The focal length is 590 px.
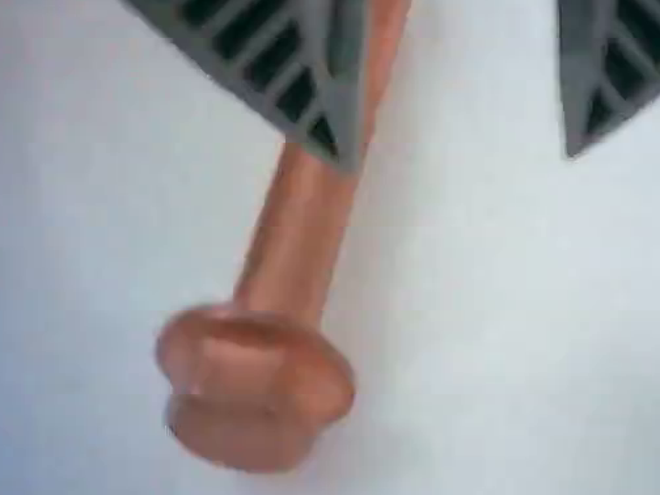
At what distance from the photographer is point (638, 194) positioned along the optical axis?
0.16 m

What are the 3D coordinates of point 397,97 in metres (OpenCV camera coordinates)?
(0.017, -0.037, 0.147)

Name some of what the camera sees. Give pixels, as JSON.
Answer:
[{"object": "loose bolt", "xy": [287, 309]}]

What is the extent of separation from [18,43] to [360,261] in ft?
0.33

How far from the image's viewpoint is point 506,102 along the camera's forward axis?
0.481ft

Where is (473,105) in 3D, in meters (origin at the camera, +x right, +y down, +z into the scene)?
(0.036, -0.035, 0.147)

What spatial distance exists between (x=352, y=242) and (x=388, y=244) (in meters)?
0.01

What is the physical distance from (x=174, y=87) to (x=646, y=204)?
12.8cm

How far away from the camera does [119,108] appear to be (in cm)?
15.1

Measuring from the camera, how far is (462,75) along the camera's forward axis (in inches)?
5.64

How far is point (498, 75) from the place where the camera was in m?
0.14

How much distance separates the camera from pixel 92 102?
15.0 centimetres

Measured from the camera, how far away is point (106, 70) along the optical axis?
146 millimetres

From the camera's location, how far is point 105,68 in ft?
0.48

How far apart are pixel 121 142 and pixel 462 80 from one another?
0.287ft
